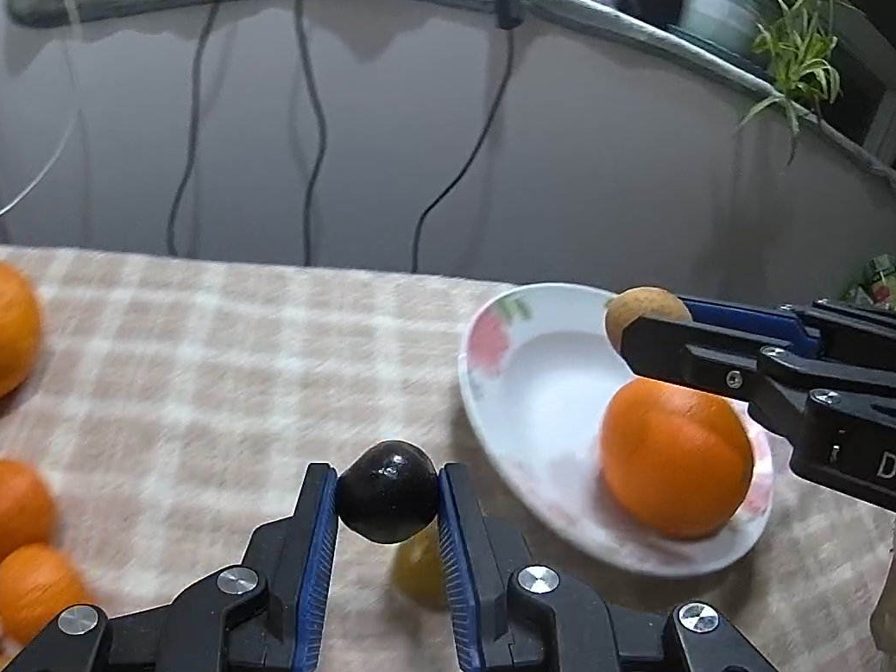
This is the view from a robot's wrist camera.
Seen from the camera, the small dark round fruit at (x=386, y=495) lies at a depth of 108 mm.
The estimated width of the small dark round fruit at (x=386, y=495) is 23 mm.
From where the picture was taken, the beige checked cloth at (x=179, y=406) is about 222 mm away.
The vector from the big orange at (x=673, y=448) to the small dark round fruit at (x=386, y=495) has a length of 135 mm.
